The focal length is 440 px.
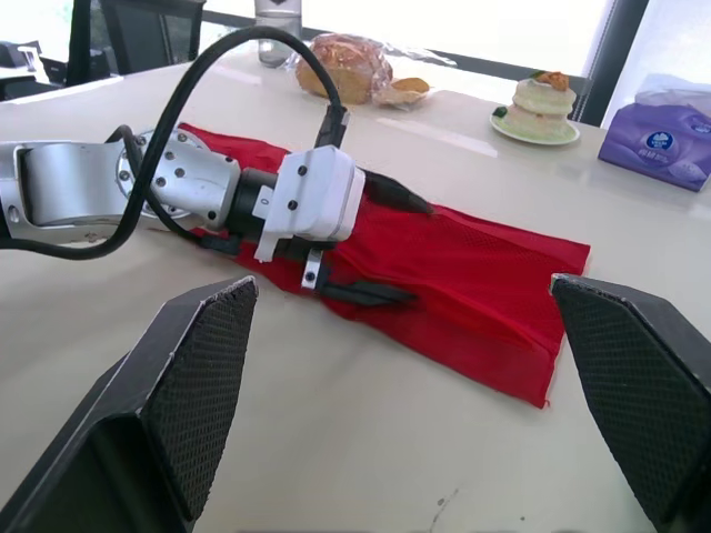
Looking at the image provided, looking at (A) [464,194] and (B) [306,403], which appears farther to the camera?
(A) [464,194]

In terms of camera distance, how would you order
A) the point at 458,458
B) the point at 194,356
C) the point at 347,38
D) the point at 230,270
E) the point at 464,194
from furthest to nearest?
1. the point at 347,38
2. the point at 464,194
3. the point at 230,270
4. the point at 458,458
5. the point at 194,356

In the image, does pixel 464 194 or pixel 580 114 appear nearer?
pixel 464 194

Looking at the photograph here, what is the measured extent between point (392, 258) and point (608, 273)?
0.589 feet

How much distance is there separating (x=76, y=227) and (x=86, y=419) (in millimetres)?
239

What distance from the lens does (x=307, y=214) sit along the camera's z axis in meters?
0.23

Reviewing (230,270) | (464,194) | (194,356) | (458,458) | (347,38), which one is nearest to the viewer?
(194,356)

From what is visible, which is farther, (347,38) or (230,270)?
(347,38)

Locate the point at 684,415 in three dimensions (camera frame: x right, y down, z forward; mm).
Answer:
(47, 21, 61)

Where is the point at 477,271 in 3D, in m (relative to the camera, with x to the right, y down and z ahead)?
(0.092, 0.004, 0.332)

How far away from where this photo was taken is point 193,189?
0.26 m

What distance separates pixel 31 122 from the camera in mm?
518

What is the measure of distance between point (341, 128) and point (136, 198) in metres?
0.12

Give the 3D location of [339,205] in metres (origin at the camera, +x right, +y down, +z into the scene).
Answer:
(-0.009, -0.032, 0.231)

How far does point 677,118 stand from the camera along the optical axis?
0.48m

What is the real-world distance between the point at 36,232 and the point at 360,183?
186 mm

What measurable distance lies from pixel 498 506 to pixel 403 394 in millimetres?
74

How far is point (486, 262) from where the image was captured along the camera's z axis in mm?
341

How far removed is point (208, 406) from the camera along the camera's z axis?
2.86 inches

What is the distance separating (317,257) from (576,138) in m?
0.45

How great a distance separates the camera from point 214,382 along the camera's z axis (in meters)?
0.08

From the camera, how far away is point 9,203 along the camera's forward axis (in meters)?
0.23

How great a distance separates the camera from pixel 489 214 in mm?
414
